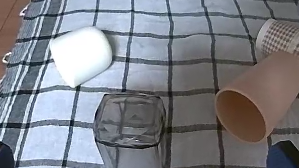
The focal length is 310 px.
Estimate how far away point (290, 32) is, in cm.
37.4
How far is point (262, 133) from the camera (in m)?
0.317
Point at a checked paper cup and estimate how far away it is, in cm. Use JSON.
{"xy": [294, 50], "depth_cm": 36.1}
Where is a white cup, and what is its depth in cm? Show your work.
Location: (81, 55)
Endpoints: (55, 67), (108, 41)
Apparent span = sqrt((108 - 55)^2 + (67 - 41)^2) = 59 px
Physical span ≈ 7.7 cm
Distance from the camera = focal length * physical span / apparent span = 310 * 7.7 / 59 = 40.5 cm
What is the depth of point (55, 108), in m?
0.390
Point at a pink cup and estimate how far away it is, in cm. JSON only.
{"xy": [258, 98], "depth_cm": 29.7}
